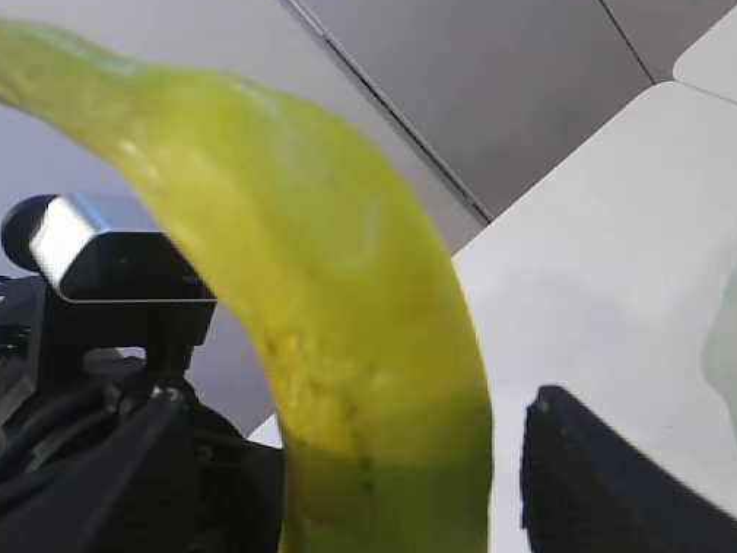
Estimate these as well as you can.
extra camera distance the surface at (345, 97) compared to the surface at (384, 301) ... 3.7 ft
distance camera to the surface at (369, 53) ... 4.0 ft
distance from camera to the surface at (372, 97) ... 4.1 ft
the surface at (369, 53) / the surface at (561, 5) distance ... 1.2 ft
